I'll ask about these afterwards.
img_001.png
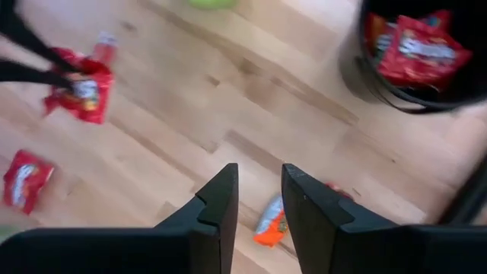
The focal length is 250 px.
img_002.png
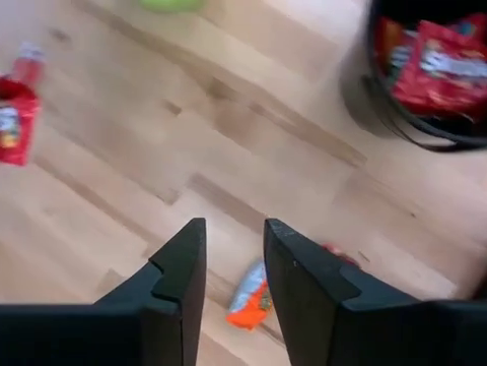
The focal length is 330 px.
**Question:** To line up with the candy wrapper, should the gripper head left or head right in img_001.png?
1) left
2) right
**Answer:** 2

